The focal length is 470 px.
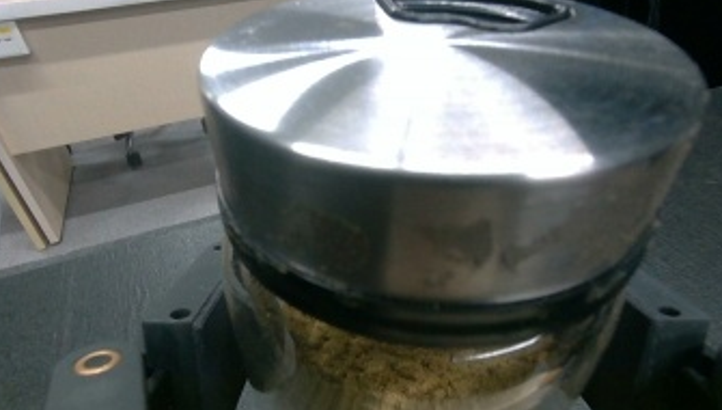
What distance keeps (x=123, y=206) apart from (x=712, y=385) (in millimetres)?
1904

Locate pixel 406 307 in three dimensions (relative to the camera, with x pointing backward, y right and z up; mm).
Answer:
(-56, 5, -12)

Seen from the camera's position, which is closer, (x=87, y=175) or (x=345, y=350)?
(x=345, y=350)

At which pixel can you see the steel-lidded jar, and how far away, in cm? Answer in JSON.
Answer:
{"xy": [447, 251], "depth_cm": 5.2}

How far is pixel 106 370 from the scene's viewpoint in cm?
6.6

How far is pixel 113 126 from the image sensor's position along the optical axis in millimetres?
1392

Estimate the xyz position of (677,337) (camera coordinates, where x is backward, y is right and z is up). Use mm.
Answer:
(-73, 50, -21)

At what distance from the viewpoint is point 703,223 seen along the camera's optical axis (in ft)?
1.549

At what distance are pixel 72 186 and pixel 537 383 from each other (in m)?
2.129

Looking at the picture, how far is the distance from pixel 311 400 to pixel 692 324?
61 millimetres

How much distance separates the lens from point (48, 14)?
1164mm

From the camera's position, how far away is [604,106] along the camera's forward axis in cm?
5.4

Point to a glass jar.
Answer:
(425, 400)

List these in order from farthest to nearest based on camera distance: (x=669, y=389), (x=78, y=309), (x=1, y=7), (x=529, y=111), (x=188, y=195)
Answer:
(x=188, y=195) > (x=1, y=7) > (x=78, y=309) > (x=669, y=389) > (x=529, y=111)

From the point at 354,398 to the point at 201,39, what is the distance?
4.692 ft

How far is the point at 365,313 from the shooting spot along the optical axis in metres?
0.057

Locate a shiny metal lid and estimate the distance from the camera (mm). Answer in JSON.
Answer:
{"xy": [447, 108], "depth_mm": 54}

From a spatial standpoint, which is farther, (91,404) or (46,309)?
(46,309)

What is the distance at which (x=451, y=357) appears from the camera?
0.059 metres

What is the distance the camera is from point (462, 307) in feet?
0.182
